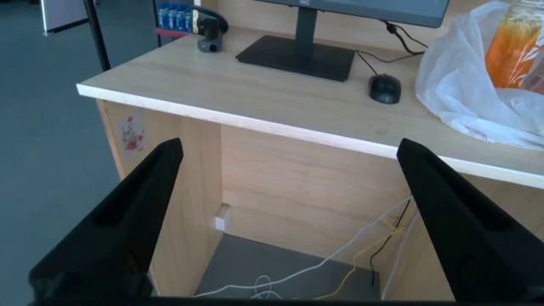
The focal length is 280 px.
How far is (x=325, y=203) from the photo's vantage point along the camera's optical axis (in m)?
1.036

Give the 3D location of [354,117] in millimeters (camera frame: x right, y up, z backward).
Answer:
(125, 65, -413)

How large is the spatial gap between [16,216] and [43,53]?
2.060 metres

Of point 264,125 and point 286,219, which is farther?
point 286,219

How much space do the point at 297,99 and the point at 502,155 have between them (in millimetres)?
287

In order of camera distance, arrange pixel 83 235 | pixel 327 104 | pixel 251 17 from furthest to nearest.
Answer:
1. pixel 251 17
2. pixel 327 104
3. pixel 83 235

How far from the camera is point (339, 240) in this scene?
1.134 m

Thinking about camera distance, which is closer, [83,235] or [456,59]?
[83,235]

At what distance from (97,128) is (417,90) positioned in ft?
6.485

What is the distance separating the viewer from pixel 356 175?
934mm

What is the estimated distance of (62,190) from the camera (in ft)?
4.895

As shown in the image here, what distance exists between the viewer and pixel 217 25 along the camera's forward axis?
24.57 inches

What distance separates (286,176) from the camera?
1.004 m

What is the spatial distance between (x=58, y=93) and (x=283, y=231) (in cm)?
216.3

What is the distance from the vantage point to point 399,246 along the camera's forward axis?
100.3 cm

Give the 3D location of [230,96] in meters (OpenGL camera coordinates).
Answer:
(-0.061, 0.100, -0.432)

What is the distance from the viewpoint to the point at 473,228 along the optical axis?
3.17 inches

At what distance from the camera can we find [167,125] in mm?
643

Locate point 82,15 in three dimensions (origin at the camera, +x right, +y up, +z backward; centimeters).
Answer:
(-52.1, 40.6, -77.0)

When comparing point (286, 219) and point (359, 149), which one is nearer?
point (359, 149)

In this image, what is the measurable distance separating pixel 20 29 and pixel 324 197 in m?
3.893

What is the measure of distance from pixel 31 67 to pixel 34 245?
2.023 metres

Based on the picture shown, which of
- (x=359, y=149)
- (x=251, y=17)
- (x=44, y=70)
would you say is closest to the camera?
(x=359, y=149)
